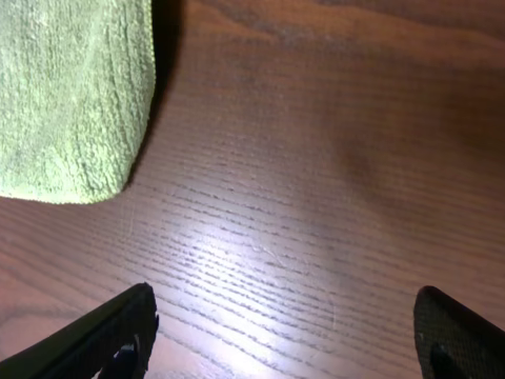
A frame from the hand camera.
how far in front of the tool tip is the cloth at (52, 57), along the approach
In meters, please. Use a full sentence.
The approach-axis offset between the TCP and the cloth at (52, 57) is 0.138 m.
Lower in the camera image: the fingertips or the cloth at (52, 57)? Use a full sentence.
The fingertips are lower in the camera image.
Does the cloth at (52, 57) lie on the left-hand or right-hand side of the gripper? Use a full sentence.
To center on the cloth at (52, 57), the arm must translate left.
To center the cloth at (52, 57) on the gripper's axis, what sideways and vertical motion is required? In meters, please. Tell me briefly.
Move 0.135 m to the left and 0.059 m up.
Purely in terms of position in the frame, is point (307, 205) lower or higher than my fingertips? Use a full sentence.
Point (307, 205) is higher in the frame.
